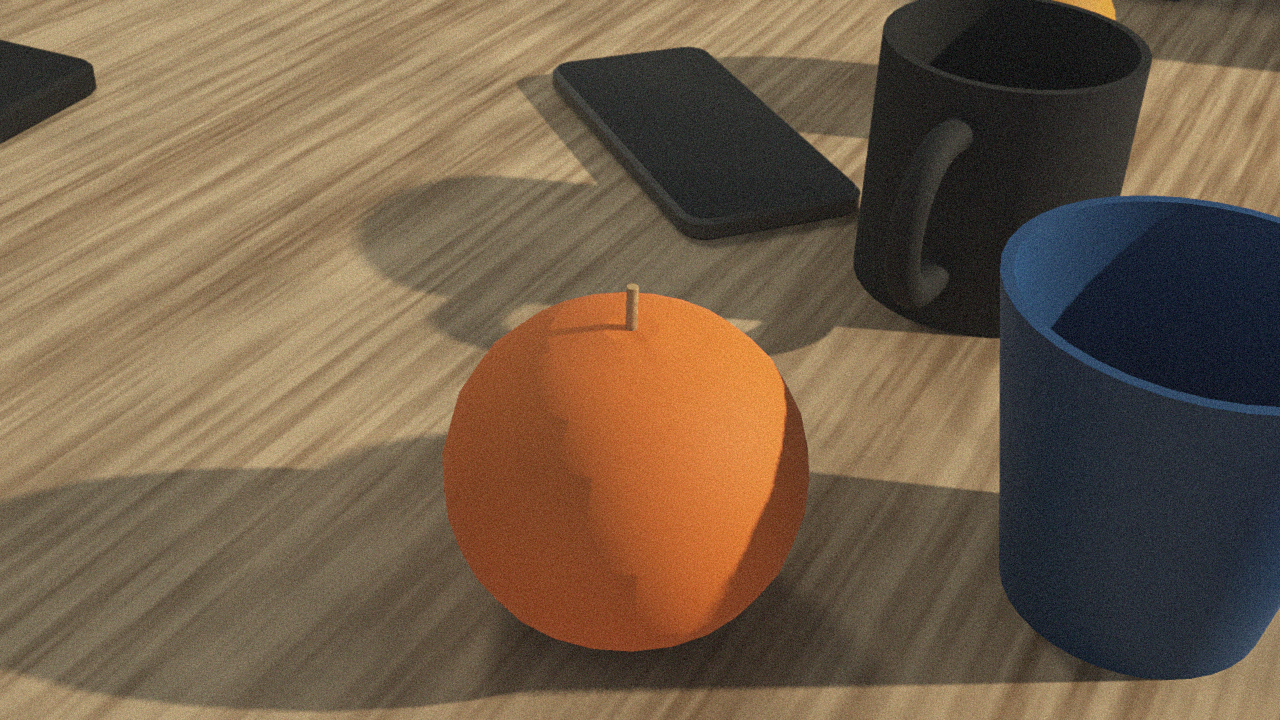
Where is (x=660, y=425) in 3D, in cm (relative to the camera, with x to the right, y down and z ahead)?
(0.4, 1.3, 30.4)

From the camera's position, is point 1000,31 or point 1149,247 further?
point 1000,31

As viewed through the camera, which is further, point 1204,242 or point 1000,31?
point 1000,31

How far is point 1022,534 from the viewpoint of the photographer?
0.346 meters

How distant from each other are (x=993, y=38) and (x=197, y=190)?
272mm

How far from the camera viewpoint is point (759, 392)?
0.320m

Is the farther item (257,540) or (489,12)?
(489,12)

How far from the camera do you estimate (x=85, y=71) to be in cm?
57.8

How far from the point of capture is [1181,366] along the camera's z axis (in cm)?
37.5

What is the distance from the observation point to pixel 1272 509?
0.307 metres

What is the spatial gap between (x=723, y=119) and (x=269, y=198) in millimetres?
168

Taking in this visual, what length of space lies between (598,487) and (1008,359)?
96mm

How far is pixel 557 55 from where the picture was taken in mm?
634

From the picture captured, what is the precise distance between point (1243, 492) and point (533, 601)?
14.5cm

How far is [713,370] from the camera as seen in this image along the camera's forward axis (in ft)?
1.035

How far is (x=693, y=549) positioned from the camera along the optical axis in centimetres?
30.6

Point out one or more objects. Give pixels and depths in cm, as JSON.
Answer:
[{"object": "mug", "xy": [986, 144], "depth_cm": 42.9}]

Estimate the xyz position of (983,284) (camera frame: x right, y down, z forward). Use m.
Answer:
(0.102, -0.022, 0.453)
